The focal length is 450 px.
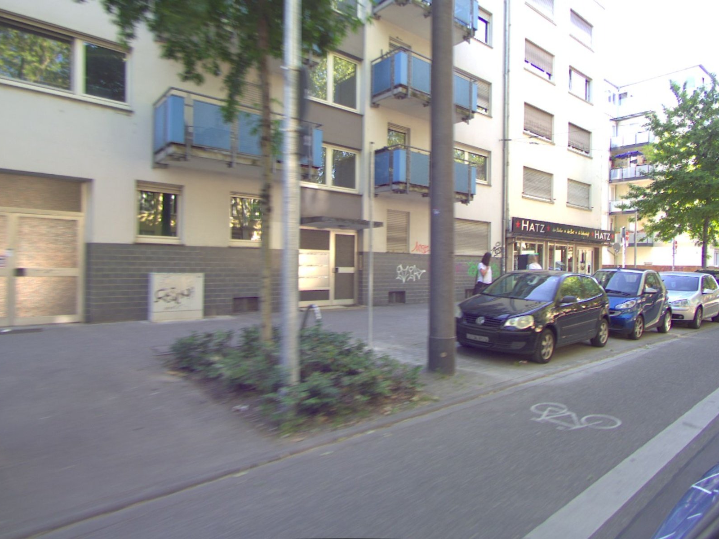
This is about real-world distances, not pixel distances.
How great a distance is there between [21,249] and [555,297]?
1017cm

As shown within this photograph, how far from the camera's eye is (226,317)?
10396mm

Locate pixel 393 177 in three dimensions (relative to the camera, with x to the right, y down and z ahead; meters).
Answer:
(0.99, -2.61, 13.16)

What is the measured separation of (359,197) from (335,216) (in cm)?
221

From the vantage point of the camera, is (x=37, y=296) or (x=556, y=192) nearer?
(x=37, y=296)

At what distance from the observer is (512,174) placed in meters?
19.1

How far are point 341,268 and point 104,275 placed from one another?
6517 millimetres

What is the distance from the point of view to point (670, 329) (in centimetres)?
1113

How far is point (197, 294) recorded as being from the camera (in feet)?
33.7

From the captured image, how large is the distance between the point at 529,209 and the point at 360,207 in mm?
9734

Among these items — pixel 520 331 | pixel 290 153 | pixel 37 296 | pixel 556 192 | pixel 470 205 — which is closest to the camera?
pixel 290 153

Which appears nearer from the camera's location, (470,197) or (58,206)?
(58,206)

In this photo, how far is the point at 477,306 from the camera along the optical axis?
24.9ft

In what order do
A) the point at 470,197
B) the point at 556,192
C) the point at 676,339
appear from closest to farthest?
the point at 676,339 < the point at 470,197 < the point at 556,192

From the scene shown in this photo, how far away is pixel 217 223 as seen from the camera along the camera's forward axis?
35.3 ft

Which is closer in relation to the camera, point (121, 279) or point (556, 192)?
point (121, 279)

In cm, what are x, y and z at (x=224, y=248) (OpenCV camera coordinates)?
(-336, -51, 1100)

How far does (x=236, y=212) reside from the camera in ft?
46.7

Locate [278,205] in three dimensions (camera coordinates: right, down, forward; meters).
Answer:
(-2.19, -1.67, 11.99)

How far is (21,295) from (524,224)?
674 inches

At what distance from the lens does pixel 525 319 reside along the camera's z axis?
7.19 meters

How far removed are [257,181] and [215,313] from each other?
342 centimetres

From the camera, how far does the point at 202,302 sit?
10.4 meters
